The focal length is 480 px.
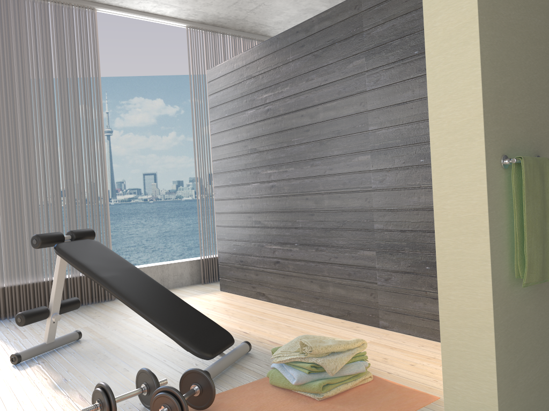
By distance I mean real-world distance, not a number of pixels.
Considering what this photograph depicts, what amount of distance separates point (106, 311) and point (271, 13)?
3300 millimetres

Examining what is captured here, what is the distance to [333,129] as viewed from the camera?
3.27 m

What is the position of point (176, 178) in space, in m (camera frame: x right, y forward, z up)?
(-6.87, 33.21, 1.89)

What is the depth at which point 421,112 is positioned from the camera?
8.89ft

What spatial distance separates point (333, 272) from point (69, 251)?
172 cm

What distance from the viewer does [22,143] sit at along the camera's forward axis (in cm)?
403

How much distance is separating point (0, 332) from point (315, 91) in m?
2.92

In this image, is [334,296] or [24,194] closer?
[334,296]

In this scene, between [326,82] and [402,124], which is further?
[326,82]

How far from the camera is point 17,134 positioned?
400cm

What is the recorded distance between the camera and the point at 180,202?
109 ft

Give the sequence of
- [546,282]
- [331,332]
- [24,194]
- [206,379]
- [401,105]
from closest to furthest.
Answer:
[546,282] → [206,379] → [401,105] → [331,332] → [24,194]

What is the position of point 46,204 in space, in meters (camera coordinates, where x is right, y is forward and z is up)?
(-1.98, 4.13, 0.01)

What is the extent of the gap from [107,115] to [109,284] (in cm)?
3251

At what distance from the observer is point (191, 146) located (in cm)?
3334

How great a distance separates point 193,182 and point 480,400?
32.5 metres

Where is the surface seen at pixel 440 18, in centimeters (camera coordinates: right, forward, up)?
(56, 161, 63)

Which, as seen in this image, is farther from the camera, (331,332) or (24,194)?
(24,194)

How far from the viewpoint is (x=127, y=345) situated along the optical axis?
9.83 ft

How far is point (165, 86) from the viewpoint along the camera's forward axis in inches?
1302

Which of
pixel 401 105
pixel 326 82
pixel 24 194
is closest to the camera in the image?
pixel 401 105

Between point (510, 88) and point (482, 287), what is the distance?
681mm

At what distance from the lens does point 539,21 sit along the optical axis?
1763mm
